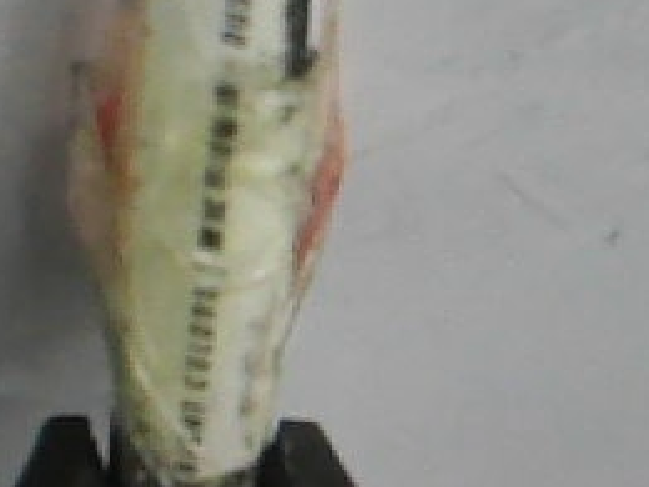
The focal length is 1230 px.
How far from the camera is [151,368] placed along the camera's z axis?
0.358 feet

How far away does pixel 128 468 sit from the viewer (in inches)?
4.30

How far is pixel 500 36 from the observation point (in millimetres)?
143

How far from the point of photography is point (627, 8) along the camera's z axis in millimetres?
147

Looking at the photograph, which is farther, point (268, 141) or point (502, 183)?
point (502, 183)

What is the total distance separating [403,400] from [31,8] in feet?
0.267

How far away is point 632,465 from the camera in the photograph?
20.0 centimetres

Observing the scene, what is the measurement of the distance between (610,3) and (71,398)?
79mm

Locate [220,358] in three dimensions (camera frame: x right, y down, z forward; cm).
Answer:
(-0.9, 1.0, 10.9)

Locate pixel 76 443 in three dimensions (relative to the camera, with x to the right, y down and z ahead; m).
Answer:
(-0.021, 0.017, 0.105)

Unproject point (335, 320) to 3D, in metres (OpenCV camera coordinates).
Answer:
(0.001, 0.010, 0.160)

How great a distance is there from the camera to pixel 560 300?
173 millimetres

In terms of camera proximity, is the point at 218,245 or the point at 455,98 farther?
the point at 455,98

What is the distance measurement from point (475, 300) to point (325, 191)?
0.180 feet

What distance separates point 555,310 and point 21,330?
74mm

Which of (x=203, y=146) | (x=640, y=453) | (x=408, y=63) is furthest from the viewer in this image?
(x=640, y=453)

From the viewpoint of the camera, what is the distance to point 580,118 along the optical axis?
6.08 inches

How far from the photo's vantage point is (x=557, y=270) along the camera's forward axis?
169 millimetres

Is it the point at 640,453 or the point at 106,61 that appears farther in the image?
the point at 640,453

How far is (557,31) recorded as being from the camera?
14.5 cm

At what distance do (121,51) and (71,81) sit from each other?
0.059 feet

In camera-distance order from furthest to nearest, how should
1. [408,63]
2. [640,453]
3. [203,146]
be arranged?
[640,453] → [408,63] → [203,146]
